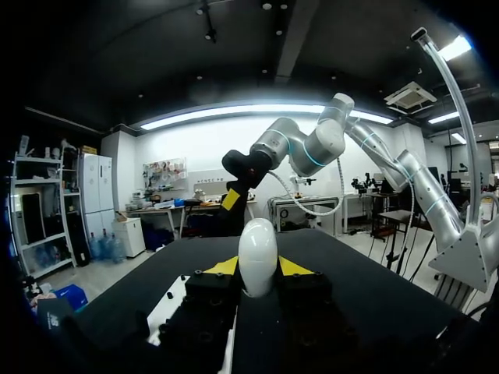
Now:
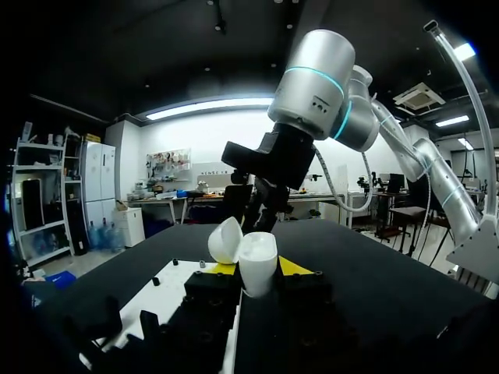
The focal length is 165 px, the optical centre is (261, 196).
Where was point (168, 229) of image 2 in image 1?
[175, 243]
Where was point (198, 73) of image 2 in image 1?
[190, 82]
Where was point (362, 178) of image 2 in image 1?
[356, 180]
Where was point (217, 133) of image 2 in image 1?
[212, 141]
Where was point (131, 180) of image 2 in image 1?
[128, 190]
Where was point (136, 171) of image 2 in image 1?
[132, 181]
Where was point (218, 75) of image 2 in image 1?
[211, 84]
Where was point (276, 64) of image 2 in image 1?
[267, 70]
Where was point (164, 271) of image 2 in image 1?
[175, 285]
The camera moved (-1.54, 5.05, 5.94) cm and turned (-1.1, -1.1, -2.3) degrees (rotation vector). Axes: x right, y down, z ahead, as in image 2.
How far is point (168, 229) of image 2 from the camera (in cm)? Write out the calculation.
Match in image 1: (175, 243)
Lens distortion: too large to triangulate
Depth ≈ 57.3 cm
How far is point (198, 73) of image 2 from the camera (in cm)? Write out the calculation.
Match in image 1: (190, 82)
Lens distortion: too large to triangulate
Depth ≈ 237.1 cm
